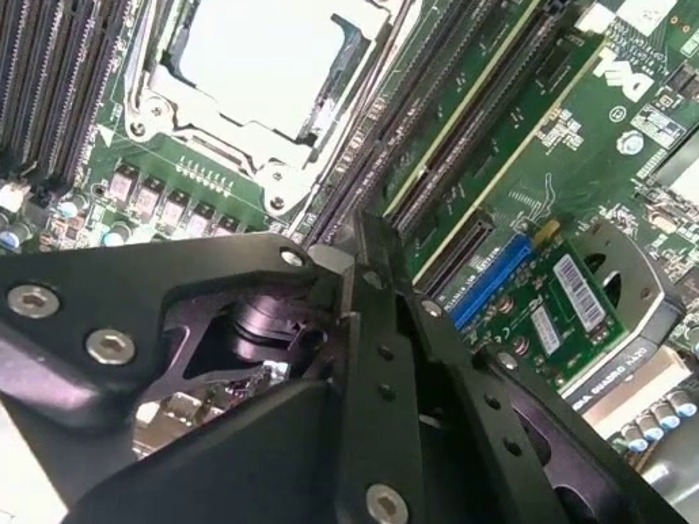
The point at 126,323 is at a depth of 0.08 m.
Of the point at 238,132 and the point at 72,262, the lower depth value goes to the point at 72,262.
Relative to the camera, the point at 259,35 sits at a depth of 0.16 m.
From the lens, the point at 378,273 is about 0.13 m away.
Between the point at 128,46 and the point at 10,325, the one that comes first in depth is the point at 10,325.
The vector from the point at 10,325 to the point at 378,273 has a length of 0.08 m.
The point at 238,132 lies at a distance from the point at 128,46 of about 0.04 m.
